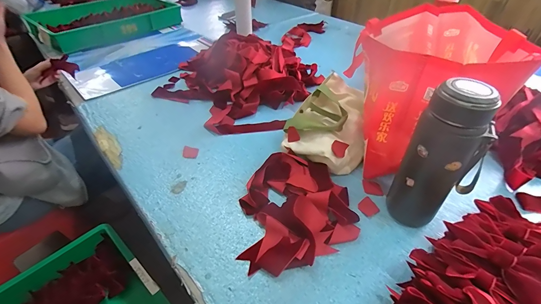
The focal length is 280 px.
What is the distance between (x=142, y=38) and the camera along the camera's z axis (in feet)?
3.93

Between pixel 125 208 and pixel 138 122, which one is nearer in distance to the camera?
pixel 138 122

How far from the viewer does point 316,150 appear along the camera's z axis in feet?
1.87

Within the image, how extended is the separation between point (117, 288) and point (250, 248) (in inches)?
15.24

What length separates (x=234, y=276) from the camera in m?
0.42

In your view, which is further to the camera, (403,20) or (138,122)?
(138,122)

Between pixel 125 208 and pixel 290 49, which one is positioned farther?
pixel 125 208

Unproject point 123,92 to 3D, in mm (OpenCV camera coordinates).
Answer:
(-449, -183, 856)

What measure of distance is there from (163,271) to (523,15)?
9.289ft

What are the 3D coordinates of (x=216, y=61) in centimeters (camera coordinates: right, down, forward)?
(-17.4, -29.5, 90.7)

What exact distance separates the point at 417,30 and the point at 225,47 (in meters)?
0.56

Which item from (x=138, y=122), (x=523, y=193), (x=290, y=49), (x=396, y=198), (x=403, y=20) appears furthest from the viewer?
(x=290, y=49)

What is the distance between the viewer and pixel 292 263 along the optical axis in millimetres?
426

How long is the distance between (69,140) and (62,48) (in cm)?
39.7

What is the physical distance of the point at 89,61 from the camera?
3.509 ft

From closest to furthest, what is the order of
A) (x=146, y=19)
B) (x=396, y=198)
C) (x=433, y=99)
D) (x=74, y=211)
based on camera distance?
(x=433, y=99)
(x=396, y=198)
(x=74, y=211)
(x=146, y=19)

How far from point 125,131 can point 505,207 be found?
825 millimetres

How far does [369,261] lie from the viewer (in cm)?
44.3

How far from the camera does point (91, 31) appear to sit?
1073 mm

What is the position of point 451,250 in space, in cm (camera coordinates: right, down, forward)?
(25.2, 13.7, 38.9)

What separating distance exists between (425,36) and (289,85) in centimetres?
34.9

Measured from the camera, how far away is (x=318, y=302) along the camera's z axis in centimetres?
39.6

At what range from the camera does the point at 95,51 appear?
3.601ft
